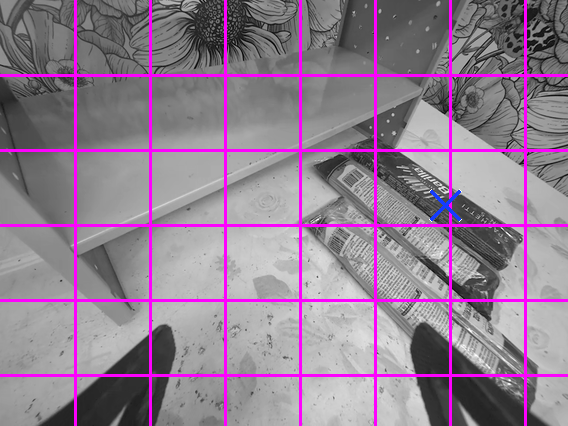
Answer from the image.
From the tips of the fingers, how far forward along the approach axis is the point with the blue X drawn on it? Close to 25.7 cm.
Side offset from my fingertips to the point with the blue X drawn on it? Should be 22.8 cm to the right.
